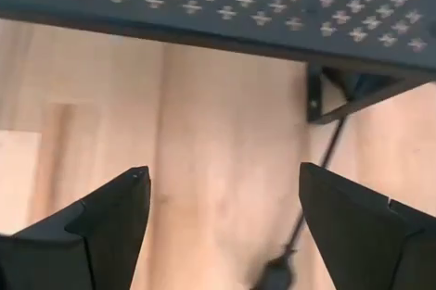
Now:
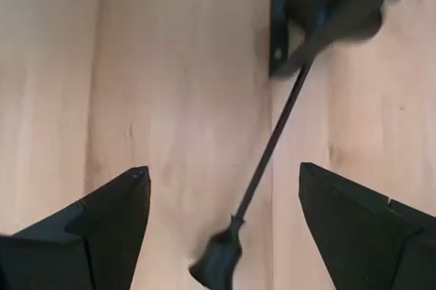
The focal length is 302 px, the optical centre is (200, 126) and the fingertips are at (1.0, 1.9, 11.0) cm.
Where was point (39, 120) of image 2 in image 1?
[111, 156]
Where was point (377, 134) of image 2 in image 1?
[396, 170]
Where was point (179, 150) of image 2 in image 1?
[233, 185]
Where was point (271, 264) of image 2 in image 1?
[314, 285]
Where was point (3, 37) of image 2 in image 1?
[81, 81]
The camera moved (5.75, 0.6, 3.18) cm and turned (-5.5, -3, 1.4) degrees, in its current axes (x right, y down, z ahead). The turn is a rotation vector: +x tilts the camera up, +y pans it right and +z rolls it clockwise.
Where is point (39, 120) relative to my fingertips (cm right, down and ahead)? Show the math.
In image 1: (111, 156)
Lens distortion: small
Corrected for the turn = (111, 156) rotated by (5.5, 3, -1.4) degrees = (129, 129)
Disparity in x = 129 - 39 = 90 px
Pixels from centre = 129 - 200 = -71 px
Depth = (focal length * move right - pixels from centre * move ahead) / disparity = (302 * 5.75 - (-71) * 3.18) / 90 = (1736.5 - (-225.78)) / 90 = 1962.28 / 90 = 21.8 cm
Right of the camera = (x - centre x) * depth / focal length = (39 - 200) * 21.8 / 302 = -11.6 cm
Down from the camera = (y - centre y) * depth / focal length = (120 - 126) * 21.8 / 302 = -0.4 cm
From the fingertips = (right, down, depth) - fingertips = (-11.6, -0.4, 21.8) - (1.0, 1.9, 11.0) = (-12.6, -2.3, 10.8) cm
Between the fingers? no
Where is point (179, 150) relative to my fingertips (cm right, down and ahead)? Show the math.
In image 1: (233, 185)
Lens distortion: small
Corrected for the turn = (233, 185) rotated by (5.5, 3, -1.4) degrees = (250, 155)
Disparity in x = 250 - 179 = 71 px
Pixels from centre = 250 - 200 = 50 px
Depth = (focal length * move right - pixels from centre * move ahead) / disparity = (302 * 5.75 - 50 * 3.18) / 71 = (1736.5 - 159) / 71 = 1577.5 / 71 = 22.2 cm
Right of the camera = (x - centre x) * depth / focal length = (179 - 200) * 22.2 / 302 = -1.5 cm
Down from the camera = (y - centre y) * depth / focal length = (150 - 126) * 22.2 / 302 = 1.8 cm
From the fingertips = (right, down, depth) - fingertips = (-1.5, 1.8, 22.2) - (1.0, 1.9, 11.0) = (-2.5, -0.1, 11.2) cm
Between the fingers? no
